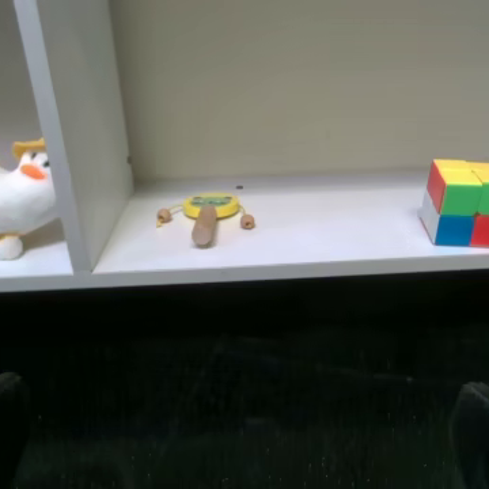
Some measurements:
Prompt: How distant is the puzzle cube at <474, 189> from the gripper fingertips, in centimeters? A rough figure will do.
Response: The fingertips are 27 centimeters from the puzzle cube at <474, 189>.

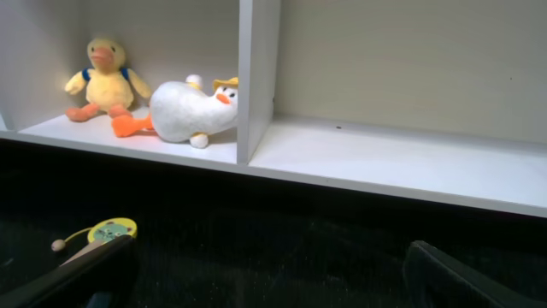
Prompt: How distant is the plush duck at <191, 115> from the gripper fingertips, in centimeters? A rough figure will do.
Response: The fingertips are 27 centimeters from the plush duck at <191, 115>.

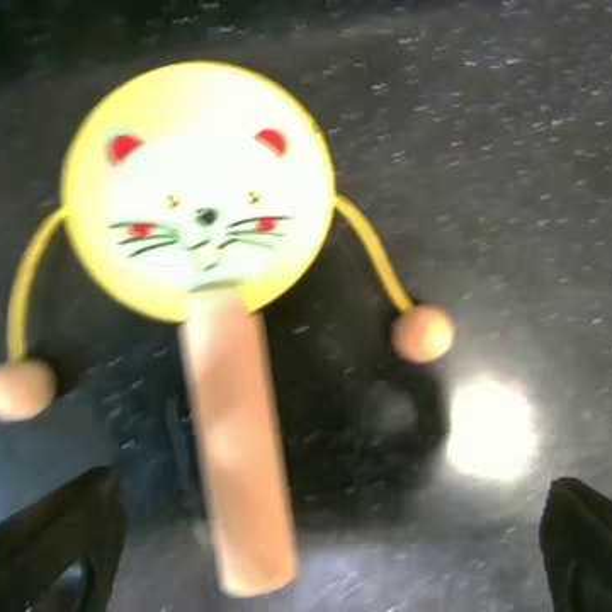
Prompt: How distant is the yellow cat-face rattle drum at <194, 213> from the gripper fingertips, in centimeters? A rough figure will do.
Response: The fingertips are 5 centimeters from the yellow cat-face rattle drum at <194, 213>.

